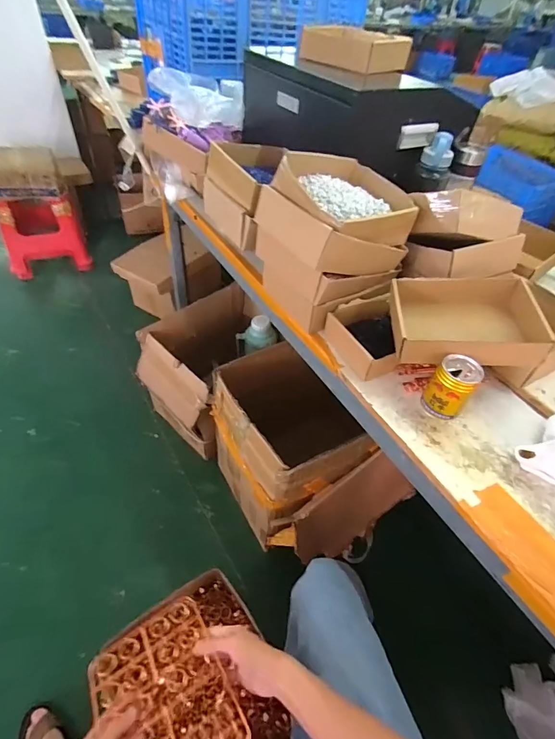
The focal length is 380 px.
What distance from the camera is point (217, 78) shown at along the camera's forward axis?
1039 mm

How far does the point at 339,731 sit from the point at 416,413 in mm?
406

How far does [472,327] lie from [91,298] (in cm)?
154.6

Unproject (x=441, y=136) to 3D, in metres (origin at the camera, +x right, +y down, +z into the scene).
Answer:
(0.324, -0.463, 0.746)

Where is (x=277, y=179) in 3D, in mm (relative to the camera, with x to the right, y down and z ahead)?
(0, -327, 649)

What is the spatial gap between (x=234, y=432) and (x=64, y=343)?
3.133 feet

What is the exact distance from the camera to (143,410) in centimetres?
134.4

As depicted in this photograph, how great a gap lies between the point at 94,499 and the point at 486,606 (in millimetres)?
1122

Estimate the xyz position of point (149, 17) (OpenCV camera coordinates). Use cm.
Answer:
(-38.3, -105.4, 112.5)

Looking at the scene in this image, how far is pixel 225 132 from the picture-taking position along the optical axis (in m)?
1.002

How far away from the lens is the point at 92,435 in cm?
129.3

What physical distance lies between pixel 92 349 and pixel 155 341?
500 mm

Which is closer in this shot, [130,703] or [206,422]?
[130,703]

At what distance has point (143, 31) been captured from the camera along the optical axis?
118.1cm

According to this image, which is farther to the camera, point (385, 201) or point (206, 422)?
point (206, 422)

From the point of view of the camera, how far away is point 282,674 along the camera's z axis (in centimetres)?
47.4

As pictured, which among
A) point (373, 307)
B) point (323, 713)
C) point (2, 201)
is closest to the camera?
point (323, 713)

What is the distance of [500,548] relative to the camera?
0.471m

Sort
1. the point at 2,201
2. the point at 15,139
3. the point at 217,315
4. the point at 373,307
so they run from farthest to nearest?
the point at 15,139 > the point at 2,201 > the point at 217,315 > the point at 373,307

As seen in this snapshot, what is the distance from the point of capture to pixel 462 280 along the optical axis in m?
0.642

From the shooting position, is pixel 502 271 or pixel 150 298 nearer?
pixel 502 271

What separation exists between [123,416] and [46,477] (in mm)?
295

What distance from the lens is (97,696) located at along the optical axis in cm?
51.9
